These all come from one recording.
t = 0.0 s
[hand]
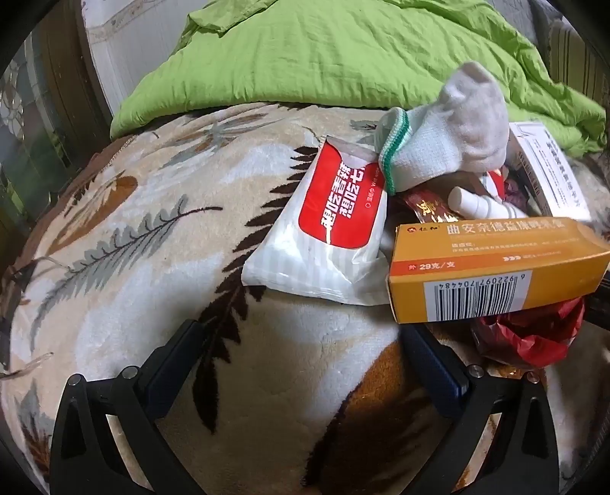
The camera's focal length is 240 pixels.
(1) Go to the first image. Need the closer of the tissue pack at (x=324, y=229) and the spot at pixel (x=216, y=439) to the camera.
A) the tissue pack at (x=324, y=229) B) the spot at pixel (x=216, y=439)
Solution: B)
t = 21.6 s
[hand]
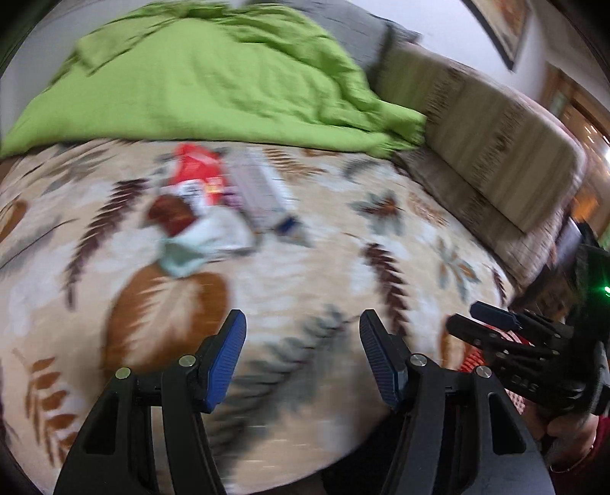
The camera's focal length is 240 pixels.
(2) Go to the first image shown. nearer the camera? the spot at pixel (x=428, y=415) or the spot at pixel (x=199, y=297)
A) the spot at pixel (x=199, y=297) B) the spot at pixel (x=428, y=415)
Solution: B)
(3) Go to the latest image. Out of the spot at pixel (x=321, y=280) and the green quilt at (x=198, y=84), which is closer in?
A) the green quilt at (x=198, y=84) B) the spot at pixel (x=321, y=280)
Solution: B)
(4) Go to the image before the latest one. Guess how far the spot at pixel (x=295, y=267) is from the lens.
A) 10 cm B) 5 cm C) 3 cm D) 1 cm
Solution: A)
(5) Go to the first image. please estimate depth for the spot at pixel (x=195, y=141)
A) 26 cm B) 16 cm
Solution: A)
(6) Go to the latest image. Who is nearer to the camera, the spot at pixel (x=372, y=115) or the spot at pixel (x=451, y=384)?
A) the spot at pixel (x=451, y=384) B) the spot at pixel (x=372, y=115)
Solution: A)
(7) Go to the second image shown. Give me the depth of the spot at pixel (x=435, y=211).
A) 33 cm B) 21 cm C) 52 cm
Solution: C)
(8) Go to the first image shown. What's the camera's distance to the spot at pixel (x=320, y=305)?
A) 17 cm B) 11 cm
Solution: B)
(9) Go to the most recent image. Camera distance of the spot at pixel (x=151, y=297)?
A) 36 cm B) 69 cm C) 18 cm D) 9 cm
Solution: C)
